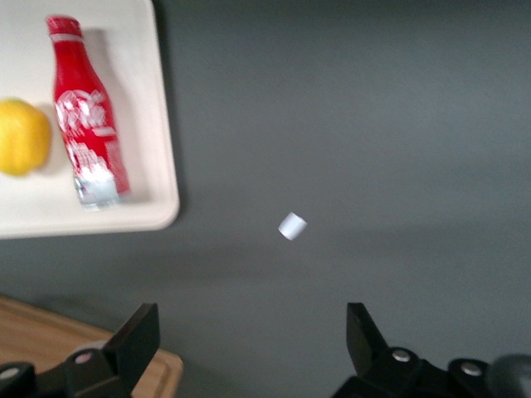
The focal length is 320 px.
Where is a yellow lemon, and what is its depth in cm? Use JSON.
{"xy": [25, 124], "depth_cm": 32.5}
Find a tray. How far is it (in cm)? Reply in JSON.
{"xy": [39, 205], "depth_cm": 37.9}
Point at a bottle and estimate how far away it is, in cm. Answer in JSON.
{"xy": [84, 108], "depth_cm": 31.3}
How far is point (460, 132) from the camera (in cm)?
36.5
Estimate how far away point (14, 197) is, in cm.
37.7
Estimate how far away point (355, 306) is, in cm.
13.1
